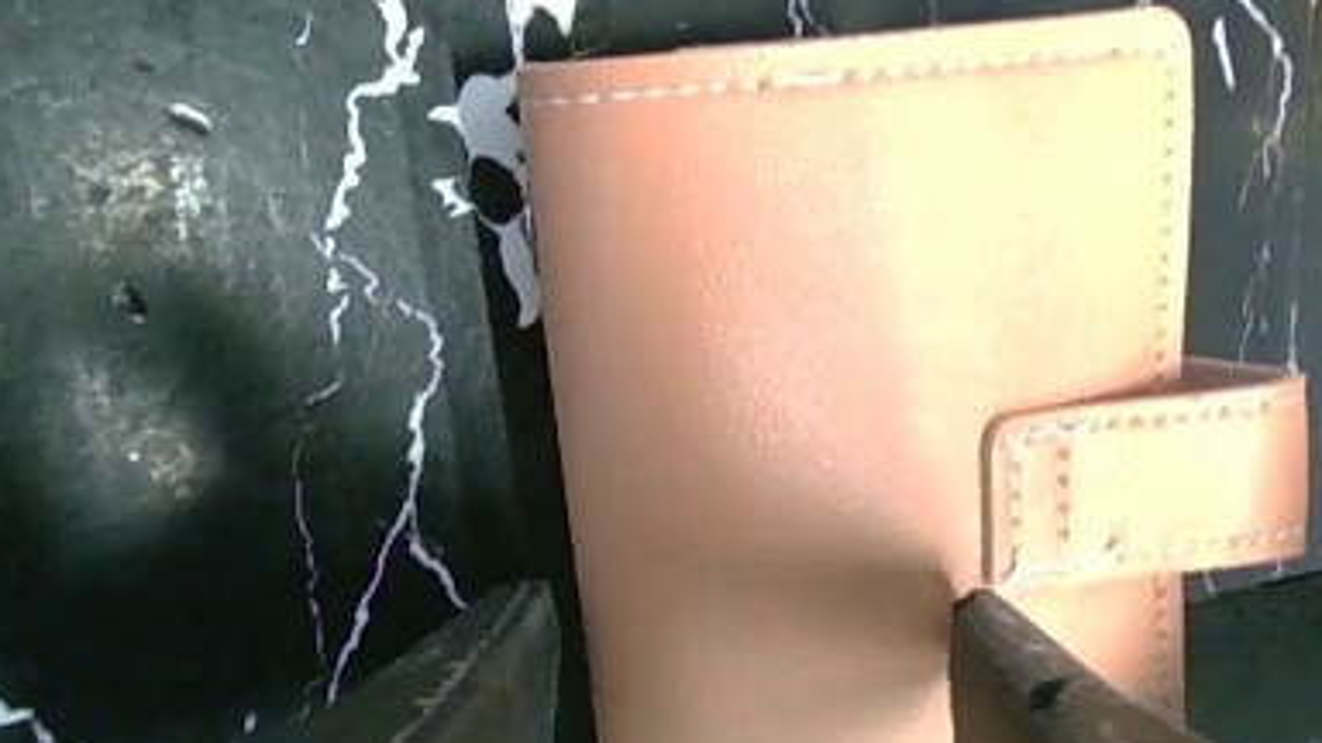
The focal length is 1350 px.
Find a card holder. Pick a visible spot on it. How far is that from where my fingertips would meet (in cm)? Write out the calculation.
Where the fingertips would meet: at (741, 620), depth ~ 14.9 cm
Card holder: at (872, 373), depth ~ 14.3 cm
Forward = object depth - fingertip depth = 14.3 - 14.9 = -0.6 cm
Right of the fingertips ~ 1.4 cm
Down from the fingertips ~ -2.7 cm
Total distance = sqrt(forward**2 + right**2 + down**2) = sqrt((-0.6)**2 + 1.4**2 + (-2.7)**2) = 3.1 cm
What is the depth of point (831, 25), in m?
0.162
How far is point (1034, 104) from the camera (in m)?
0.144
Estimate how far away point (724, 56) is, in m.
0.132
